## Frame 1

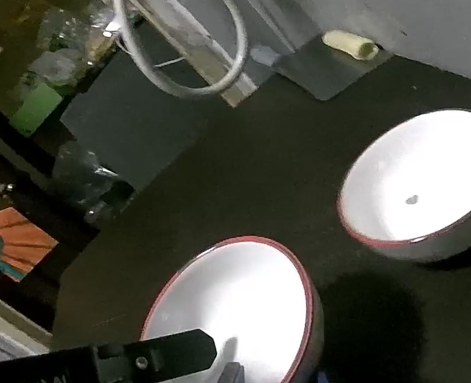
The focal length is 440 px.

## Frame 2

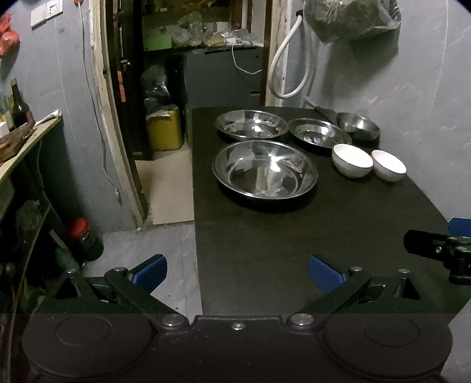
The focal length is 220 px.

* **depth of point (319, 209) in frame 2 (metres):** 0.314
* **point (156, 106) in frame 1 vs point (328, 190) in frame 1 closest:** point (328, 190) in frame 1
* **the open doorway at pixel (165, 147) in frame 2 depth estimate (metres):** 1.787
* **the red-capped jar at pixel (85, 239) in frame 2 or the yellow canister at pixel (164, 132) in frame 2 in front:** red-capped jar
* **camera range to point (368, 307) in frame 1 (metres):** 0.179
